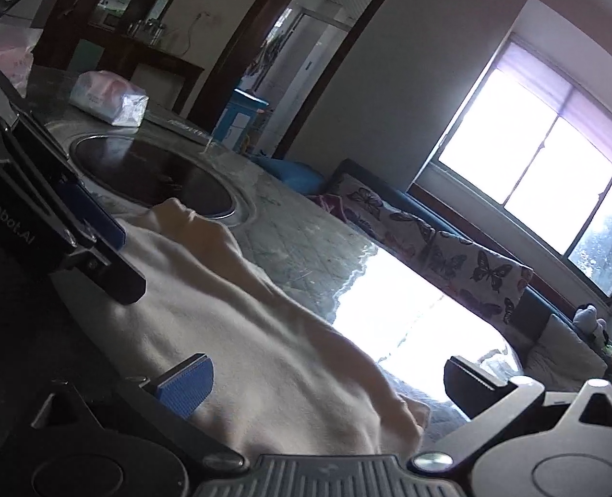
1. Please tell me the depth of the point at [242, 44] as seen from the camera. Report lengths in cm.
About 239.6 centimetres.
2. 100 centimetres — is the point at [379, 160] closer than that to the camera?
no
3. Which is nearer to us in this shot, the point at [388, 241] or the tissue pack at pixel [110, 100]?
The closer one is the tissue pack at pixel [110, 100].
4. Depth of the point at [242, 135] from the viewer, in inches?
147.1 inches from the camera.
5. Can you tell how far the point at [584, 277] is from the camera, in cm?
The depth is 232.8 centimetres.
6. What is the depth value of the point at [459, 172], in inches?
The depth is 104.8 inches.
